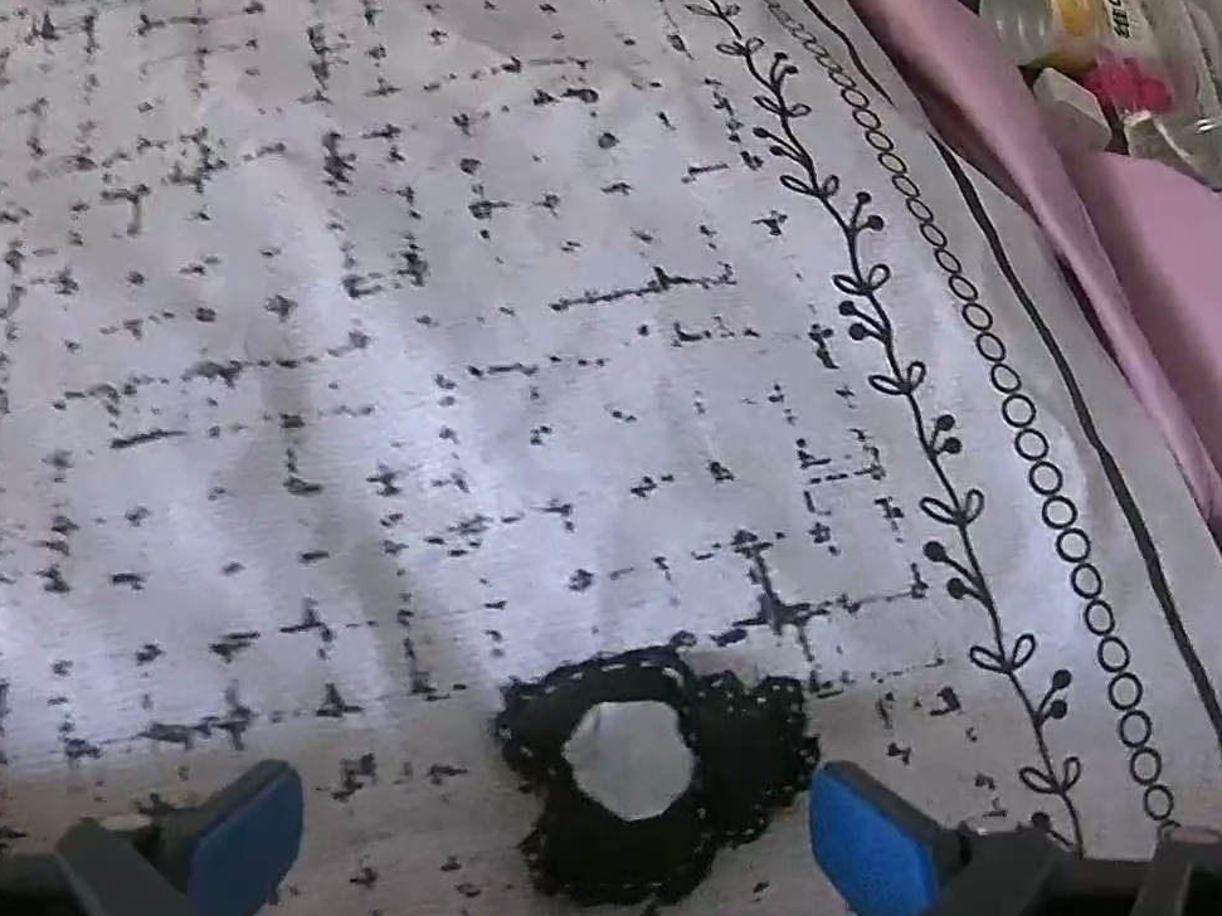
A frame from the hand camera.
Do you know how wide the black scrunchie at column 658, row 778 is?
=> about 6.0cm
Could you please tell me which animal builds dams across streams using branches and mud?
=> The beaver
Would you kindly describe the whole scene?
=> A black, ruffled scrunchie lies on a pale cloth printed with a broken dark grid and a decorative border. The tips of a gripper reach in from the bottom of the view. Pink material and some clear plastic packaging can be seen at the upper right.
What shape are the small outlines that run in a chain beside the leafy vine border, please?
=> Round, like rings
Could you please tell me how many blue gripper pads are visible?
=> Two
